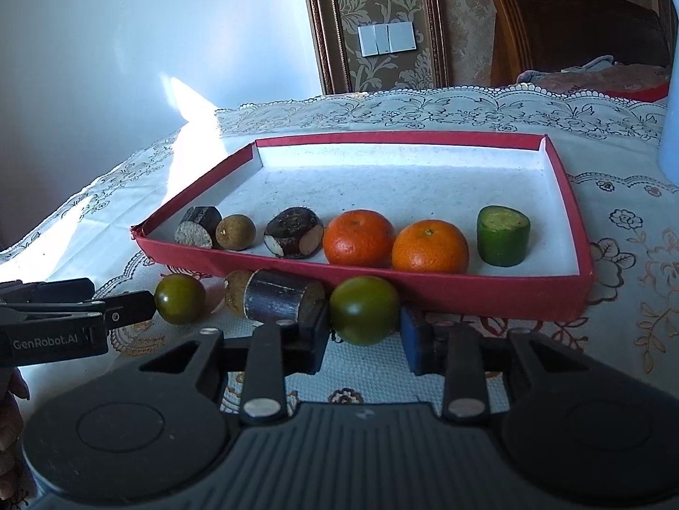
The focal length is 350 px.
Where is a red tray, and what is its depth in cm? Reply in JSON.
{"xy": [468, 296], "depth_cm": 16.1}
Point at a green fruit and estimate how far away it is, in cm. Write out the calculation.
Position in the image: (364, 310)
Opposite edges: (365, 276), (365, 346)
Span in the image = 346 - 276 = 70 px
Actual span ~ 2.9 cm
Depth = focal length * actual span / span in the image = 350 * 2.9 / 70 = 14.5 cm
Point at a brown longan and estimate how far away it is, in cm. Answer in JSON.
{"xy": [235, 294], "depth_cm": 18.5}
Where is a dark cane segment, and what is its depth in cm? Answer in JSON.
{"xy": [281, 298], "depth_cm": 16.6}
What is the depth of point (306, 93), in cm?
92.0
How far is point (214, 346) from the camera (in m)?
0.077
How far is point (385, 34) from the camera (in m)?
0.880
